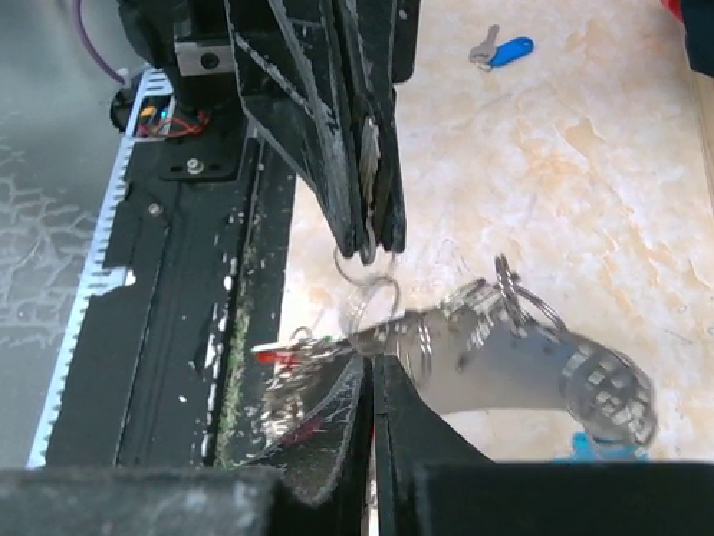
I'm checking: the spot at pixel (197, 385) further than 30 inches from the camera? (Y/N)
N
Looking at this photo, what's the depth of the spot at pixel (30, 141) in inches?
22
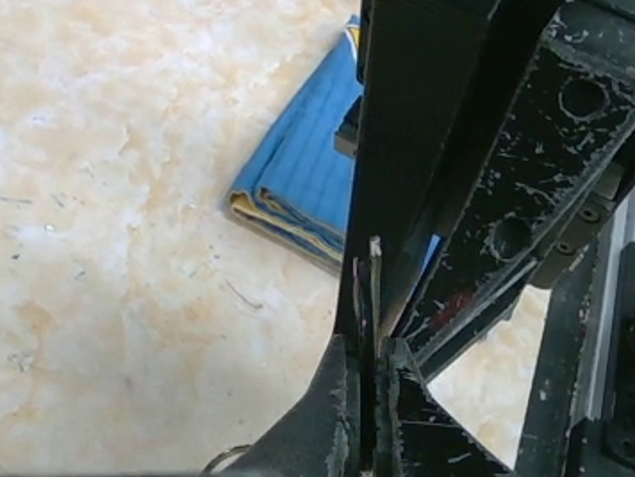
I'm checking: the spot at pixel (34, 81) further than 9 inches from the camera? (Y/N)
Y
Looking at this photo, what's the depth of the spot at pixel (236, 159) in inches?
19
